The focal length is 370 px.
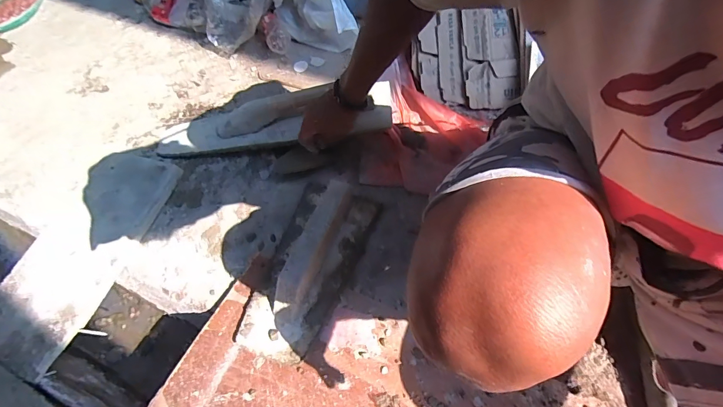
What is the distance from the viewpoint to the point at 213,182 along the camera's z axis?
2.336 ft

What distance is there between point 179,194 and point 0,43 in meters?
0.731

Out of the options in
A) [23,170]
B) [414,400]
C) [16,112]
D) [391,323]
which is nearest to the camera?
[414,400]

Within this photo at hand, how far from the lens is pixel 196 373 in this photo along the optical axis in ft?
1.672

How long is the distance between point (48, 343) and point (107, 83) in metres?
0.594

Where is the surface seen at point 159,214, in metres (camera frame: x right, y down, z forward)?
(-0.365, 0.021, 0.673)

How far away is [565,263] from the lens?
19.5 cm

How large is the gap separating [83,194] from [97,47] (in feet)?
1.505

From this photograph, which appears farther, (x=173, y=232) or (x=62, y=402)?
(x=173, y=232)

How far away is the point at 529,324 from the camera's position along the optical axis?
183 mm

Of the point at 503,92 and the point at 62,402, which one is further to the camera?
the point at 503,92

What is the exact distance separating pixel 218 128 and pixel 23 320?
436 mm

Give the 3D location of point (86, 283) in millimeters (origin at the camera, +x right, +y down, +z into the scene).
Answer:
(-444, 129, 601)

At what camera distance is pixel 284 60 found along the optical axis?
849mm

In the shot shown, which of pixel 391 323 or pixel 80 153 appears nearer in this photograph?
pixel 391 323

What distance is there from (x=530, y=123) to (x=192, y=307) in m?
0.567

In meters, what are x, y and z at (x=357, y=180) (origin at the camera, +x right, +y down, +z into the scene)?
(-0.008, -0.042, 0.684)

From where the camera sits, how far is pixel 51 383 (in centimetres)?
54.6

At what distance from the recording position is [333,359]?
0.515 m

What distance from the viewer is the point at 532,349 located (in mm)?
183

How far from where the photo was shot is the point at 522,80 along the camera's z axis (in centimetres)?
72.0

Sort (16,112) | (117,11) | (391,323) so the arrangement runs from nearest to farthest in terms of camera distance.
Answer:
1. (391,323)
2. (16,112)
3. (117,11)

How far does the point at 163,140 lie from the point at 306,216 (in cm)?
36.3
